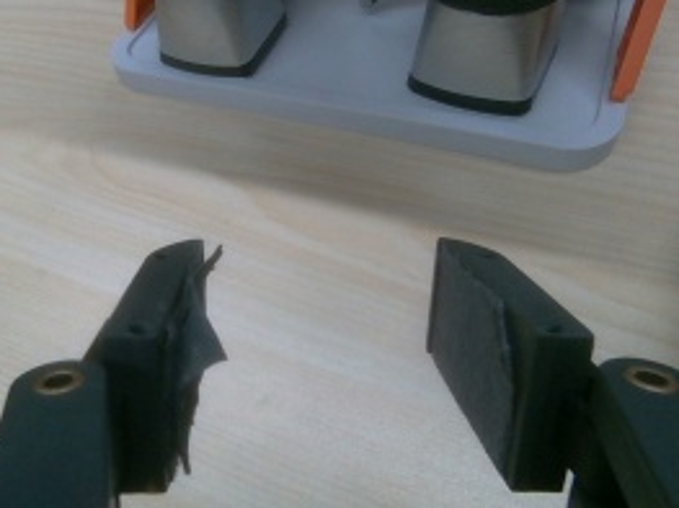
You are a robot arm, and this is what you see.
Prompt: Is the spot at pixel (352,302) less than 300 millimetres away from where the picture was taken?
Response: Yes.

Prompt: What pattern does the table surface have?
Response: It has a pale wood-grain pattern.

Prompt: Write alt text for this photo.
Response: An open black gripper with worn finger pads faces a grey tray holding metallic containers on a light wooden surface.

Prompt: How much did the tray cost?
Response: I can't tell the tray's price from a photo.

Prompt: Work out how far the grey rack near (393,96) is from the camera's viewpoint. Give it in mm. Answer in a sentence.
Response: Its depth is about 245 millimetres.

